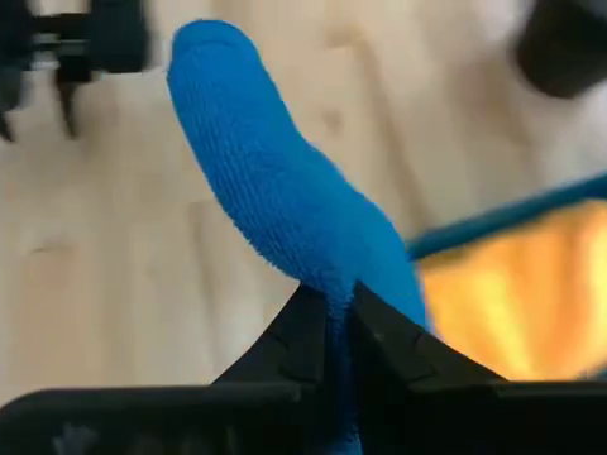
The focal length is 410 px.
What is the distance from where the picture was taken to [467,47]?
35.2 centimetres

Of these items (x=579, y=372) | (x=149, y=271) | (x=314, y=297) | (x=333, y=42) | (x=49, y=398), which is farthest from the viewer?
(x=333, y=42)

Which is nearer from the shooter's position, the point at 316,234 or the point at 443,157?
the point at 316,234

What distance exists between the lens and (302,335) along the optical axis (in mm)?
72

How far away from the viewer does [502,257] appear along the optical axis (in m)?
0.27

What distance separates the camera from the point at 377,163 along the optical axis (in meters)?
0.33

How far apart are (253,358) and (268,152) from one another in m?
0.06

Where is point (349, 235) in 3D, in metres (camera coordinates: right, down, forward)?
(0.012, 0.002, 0.106)

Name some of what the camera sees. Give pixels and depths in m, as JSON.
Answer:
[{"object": "orange towel", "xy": [526, 285], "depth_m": 0.268}, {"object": "blue towel", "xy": [277, 190], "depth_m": 0.103}]

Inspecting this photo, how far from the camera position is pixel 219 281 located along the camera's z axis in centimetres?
30.2

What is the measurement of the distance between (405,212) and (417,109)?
0.09m

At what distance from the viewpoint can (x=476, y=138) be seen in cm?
33.1

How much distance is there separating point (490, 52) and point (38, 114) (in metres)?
0.38

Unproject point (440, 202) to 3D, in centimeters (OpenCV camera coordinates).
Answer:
(10.5, -1.9, 31.7)

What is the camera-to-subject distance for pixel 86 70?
275 mm

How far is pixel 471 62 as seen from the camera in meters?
0.35

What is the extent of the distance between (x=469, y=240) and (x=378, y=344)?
0.758 ft

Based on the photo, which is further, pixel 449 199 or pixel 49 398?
pixel 449 199
